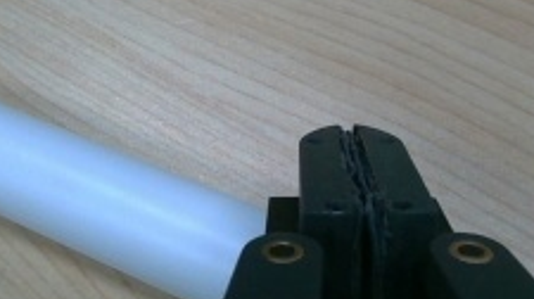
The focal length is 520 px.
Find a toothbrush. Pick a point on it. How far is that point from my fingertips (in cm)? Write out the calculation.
Where the fingertips would meet: at (343, 165), depth ≈ 11.2 cm
Toothbrush: at (141, 219), depth ≈ 10.4 cm
Ahead = object depth - fingertip depth = 10.4 - 11.2 = -0.8 cm
Right of the fingertips ≈ -4.2 cm
Down from the fingertips ≈ 1.1 cm
Total distance = √(ahead² + right² + down²) = √((-0.8)² + (-4.2)² + 1.1²) = 4.4 cm
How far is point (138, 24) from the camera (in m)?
0.159
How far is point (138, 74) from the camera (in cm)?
15.2
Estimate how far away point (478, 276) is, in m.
0.066
